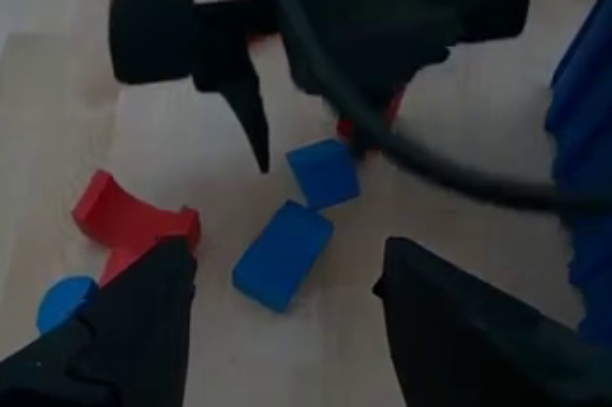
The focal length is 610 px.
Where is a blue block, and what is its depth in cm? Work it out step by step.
Position in the image: (281, 253)
Edge pixels: (256, 238), (309, 270)
Size in the image = √((309 - 256)² + (270 - 238)²) = 62 px
Real size ≈ 3.2 cm
Depth = focal length · real size / size in the image = 610 · 3.2 / 62 = 31.5 cm
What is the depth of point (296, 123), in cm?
37.5
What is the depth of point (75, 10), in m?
0.422
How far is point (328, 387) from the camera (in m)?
0.300
